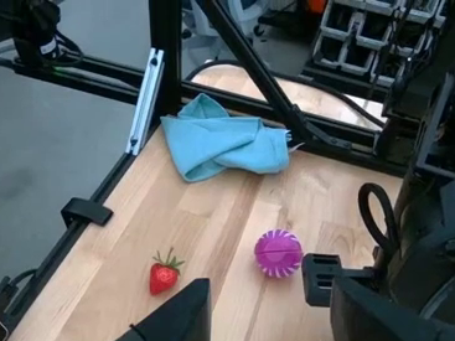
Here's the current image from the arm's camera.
Q1. Is the red strawberry at 164,272 to your left, gripper-wise?
(1) Yes
(2) No
A1. (1) Yes

Q2. How far should the end effector advance along its axis to be level with the red strawberry at 164,272?
(1) 294 mm
(2) 596 mm
(3) 1208 mm
A2. (1) 294 mm

